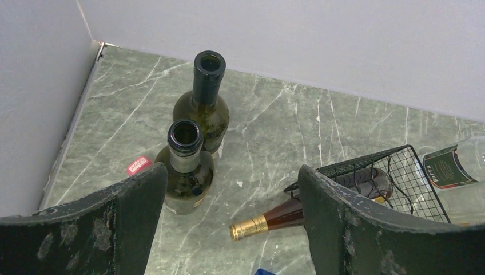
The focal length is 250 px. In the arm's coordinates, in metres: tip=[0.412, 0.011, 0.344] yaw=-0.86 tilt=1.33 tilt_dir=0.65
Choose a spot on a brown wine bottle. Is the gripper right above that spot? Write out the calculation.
Brown wine bottle: at (283, 217)
Where the gripper would land: (196, 224)
Offset right in the picture ≈ 0.145 m
Offset up in the picture ≈ 0.012 m
Picture right, in the arm's axes = (cos(yaw), sin(yaw)) = (cos(-0.86), sin(-0.86)) = (0.652, -0.758)
Picture up, in the arm's axes = (-sin(yaw), cos(yaw)) = (0.758, 0.652)
Move = offset right × picture right + offset up × picture up = 0.145 × (0.652, -0.758) + 0.012 × (0.758, 0.652) = (0.104, -0.102) m
Target = tip + move = (0.412, 0.011) + (0.104, -0.102) = (0.516, -0.091) m
Length of the move = √(0.104² + (-0.102)²) = 0.146 m
Lined up (within 0.02 m)? 0.146 ≥ 0.02, so no
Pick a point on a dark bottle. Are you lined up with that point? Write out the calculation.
Dark bottle: at (187, 160)
Where the gripper would land: (196, 224)
Offset right in the picture ≈ -0.027 m
Offset up in the picture ≈ 0.026 m
Picture right, in the arm's axes = (cos(yaw), sin(yaw)) = (cos(-0.86), sin(-0.86)) = (0.652, -0.758)
Picture up, in the arm's axes = (-sin(yaw), cos(yaw)) = (0.758, 0.652)
Move = offset right × picture right + offset up × picture up = -0.027 × (0.652, -0.758) + 0.026 × (0.758, 0.652) = (0.002, 0.037) m
Target = tip + move = (0.412, 0.011) + (0.002, 0.037) = (0.414, 0.048) m
Length of the move = √(0.002² + 0.037²) = 0.037 m
Lined up (within 0.02 m)? 0.037 ≥ 0.02, so no
